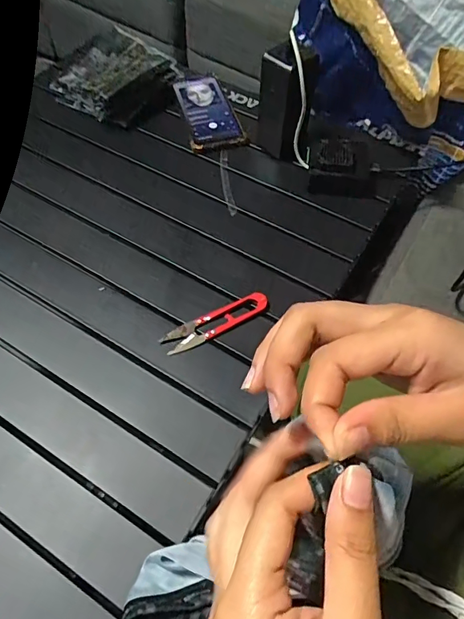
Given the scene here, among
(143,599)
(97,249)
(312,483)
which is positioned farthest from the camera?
(97,249)

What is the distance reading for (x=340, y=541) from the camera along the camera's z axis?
154 millimetres

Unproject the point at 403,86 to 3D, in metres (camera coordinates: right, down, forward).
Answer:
(0.192, -0.250, 0.494)

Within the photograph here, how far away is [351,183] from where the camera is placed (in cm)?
56.1

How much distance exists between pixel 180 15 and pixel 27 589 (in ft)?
3.875

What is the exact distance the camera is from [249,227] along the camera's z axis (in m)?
0.544

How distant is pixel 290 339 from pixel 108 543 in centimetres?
28.2

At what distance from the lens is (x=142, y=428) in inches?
16.30

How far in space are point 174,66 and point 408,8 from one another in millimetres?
345

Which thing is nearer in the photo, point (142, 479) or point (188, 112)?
point (142, 479)

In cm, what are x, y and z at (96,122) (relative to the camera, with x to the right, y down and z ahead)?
(-19.7, -27.3, 64.2)

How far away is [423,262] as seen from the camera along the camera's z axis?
571mm

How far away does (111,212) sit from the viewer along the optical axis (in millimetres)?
551

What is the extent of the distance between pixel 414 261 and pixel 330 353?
1.473 ft

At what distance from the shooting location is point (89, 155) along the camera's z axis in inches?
24.35

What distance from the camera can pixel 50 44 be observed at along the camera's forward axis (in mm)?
1434

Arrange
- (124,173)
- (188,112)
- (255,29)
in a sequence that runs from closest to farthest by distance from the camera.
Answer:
(124,173)
(188,112)
(255,29)

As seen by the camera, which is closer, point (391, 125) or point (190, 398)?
point (190, 398)

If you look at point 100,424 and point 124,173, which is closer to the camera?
point 100,424

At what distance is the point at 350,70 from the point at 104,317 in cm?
44.2

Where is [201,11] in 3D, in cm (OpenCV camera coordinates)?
(-7.1, -69.7, 103.1)

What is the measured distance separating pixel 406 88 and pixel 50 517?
0.559 metres

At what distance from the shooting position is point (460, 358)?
0.571ft
